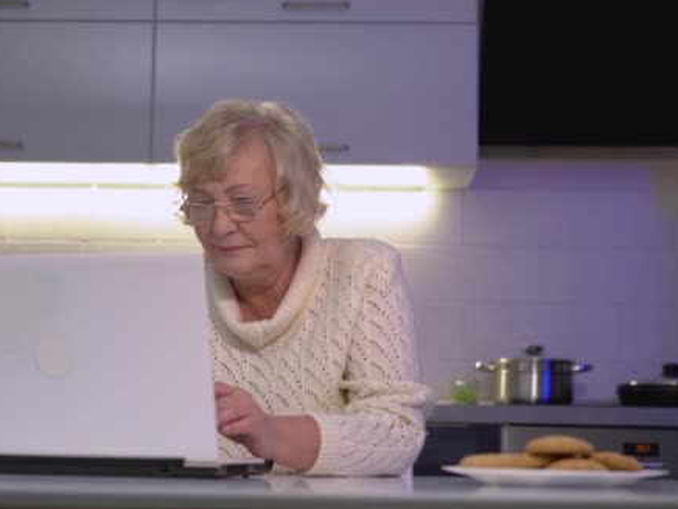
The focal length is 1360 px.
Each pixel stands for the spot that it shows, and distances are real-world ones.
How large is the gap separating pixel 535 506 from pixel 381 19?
258 centimetres

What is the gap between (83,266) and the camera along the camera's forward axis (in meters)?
1.35

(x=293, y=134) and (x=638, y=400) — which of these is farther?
(x=638, y=400)

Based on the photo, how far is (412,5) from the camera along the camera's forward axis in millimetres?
3556

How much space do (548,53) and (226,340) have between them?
1.79 m

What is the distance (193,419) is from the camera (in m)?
1.34

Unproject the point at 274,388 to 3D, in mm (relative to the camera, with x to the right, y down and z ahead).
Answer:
(-103, 214, 2166)

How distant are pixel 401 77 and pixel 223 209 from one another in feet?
4.83

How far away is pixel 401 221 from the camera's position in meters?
3.83

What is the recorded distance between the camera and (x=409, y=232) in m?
3.84

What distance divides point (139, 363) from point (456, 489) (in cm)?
33

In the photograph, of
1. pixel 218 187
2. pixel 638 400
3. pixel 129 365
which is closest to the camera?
pixel 129 365

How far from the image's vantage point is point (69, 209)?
386 cm

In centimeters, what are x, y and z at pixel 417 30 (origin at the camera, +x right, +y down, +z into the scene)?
(20, -58, 355)

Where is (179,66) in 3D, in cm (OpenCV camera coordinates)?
(-42, -49, 355)

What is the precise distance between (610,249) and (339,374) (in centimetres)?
187

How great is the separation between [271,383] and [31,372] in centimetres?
83

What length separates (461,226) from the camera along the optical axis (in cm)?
384

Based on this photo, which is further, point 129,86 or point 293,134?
point 129,86

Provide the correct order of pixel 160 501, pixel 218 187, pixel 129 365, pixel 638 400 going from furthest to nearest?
pixel 638 400, pixel 218 187, pixel 129 365, pixel 160 501

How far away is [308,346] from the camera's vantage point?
2.18 m

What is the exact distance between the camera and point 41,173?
12.2ft

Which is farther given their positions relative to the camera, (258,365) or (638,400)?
(638,400)
